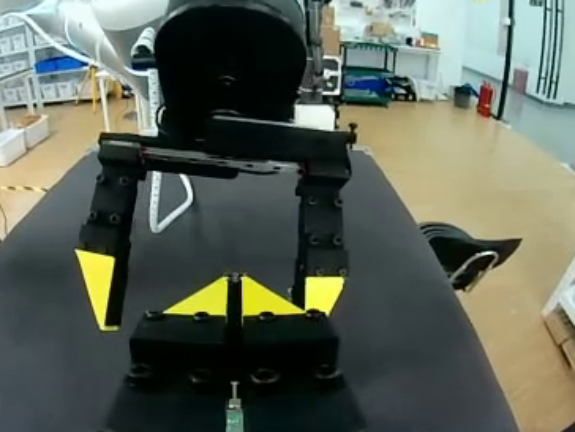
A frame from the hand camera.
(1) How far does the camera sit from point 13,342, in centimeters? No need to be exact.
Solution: Estimated at 27 centimeters.
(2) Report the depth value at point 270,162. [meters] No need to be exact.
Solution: Its depth is about 0.17 meters.
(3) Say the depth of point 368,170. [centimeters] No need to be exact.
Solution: That's 68 centimeters.
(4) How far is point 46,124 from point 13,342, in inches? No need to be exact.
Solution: Somewhere around 137 inches.
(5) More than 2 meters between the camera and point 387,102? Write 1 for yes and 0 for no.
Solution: 1
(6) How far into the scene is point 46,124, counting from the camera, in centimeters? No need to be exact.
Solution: Its depth is about 274 centimeters.
